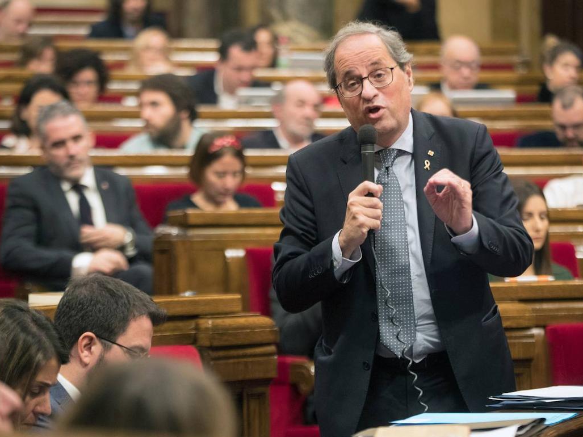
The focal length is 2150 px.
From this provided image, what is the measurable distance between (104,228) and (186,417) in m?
6.12

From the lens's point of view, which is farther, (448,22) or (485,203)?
(448,22)

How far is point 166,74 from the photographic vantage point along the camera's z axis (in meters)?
10.6

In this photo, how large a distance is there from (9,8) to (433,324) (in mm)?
12233

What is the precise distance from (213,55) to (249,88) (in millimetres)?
3430

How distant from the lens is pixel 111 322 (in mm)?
4120

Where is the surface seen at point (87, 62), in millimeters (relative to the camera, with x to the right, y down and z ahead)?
(-1111, -850, 11701)

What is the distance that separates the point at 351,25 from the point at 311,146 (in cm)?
28

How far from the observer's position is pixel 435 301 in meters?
4.22

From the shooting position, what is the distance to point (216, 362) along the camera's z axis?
16.5ft

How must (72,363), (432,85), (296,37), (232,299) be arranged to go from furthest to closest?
(296,37) > (432,85) > (232,299) > (72,363)

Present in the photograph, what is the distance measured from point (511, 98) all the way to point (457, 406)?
8.68m

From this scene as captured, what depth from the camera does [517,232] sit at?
4.26 meters

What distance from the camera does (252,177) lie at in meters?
9.41

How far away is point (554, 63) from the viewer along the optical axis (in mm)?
13254

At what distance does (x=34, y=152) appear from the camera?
9255 mm

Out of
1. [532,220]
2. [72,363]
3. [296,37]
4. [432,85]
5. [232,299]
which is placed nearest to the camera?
[72,363]

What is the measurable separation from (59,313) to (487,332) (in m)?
0.85

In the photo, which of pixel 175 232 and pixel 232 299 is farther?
pixel 175 232

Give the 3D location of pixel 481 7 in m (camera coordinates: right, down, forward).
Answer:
(1.76, -1.96, 19.94)

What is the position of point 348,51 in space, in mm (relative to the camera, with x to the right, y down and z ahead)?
(117, -345, 4430)

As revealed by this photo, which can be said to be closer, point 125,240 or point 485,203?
point 485,203

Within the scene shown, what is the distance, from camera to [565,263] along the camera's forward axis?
24.8 feet
